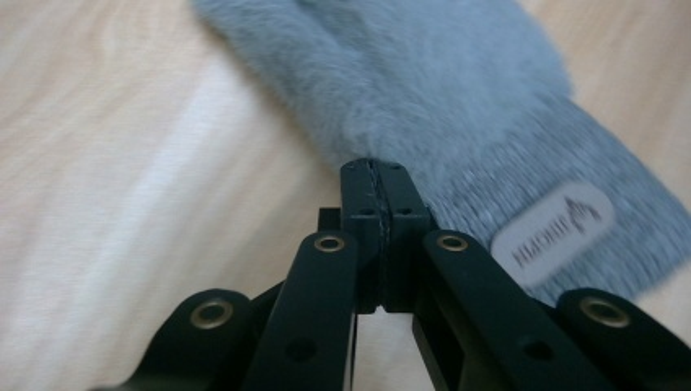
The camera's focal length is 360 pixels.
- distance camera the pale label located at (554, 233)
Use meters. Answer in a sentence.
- The pale label located at (554, 233) sits 0.126 m from the camera.
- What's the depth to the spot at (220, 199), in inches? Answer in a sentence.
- From the lens, the spot at (220, 199) is about 4.7 in away.
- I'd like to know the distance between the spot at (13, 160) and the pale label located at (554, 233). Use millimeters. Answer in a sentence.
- The vector from the spot at (13, 160) to the pale label located at (554, 233) has a length of 182 mm.
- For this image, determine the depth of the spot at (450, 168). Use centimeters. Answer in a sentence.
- The range from the camera to the spot at (450, 168) is 12.5 cm.
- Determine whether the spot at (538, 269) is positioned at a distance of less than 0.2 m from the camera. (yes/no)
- Yes.
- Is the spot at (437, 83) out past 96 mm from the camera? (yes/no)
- Yes.
